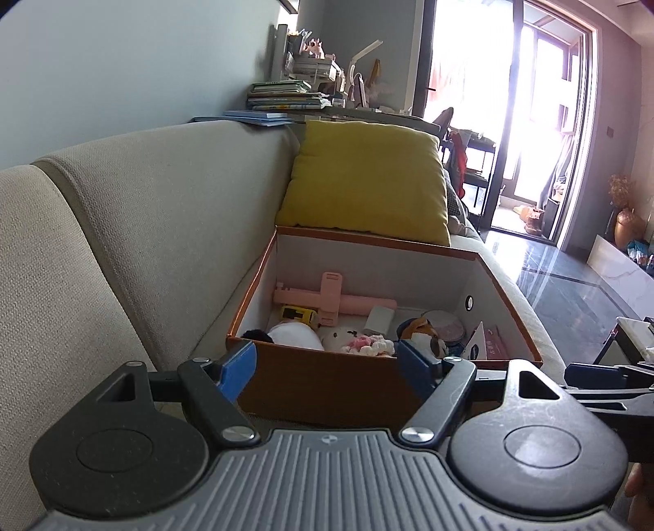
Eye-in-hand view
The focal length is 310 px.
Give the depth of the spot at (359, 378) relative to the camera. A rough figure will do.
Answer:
About 0.22 m.
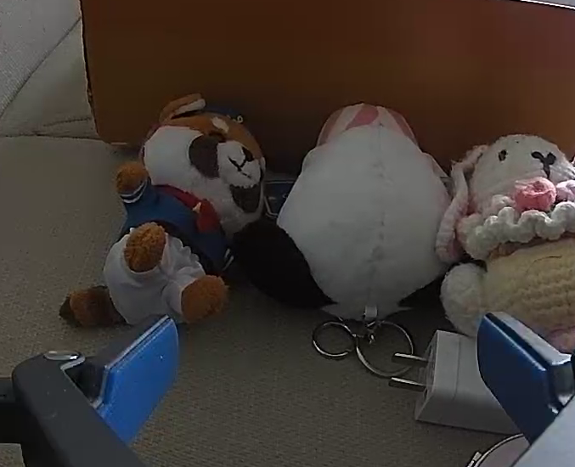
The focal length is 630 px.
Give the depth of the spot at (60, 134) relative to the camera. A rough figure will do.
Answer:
About 0.37 m.
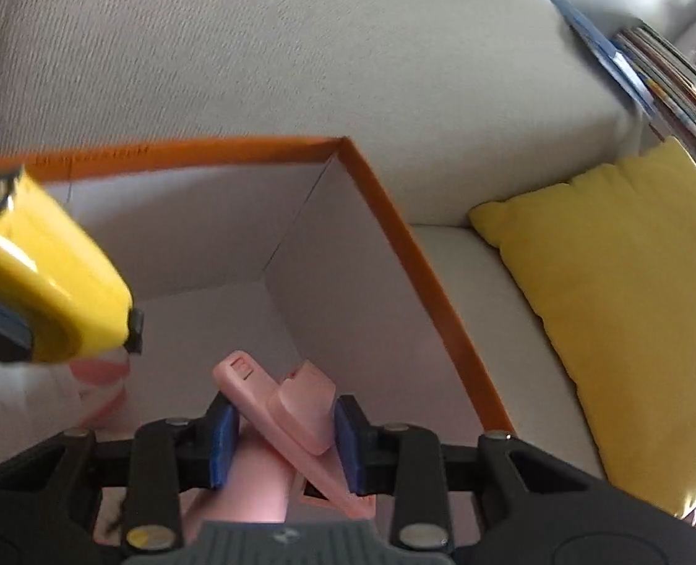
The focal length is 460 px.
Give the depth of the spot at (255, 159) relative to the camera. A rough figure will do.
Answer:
About 0.24 m.
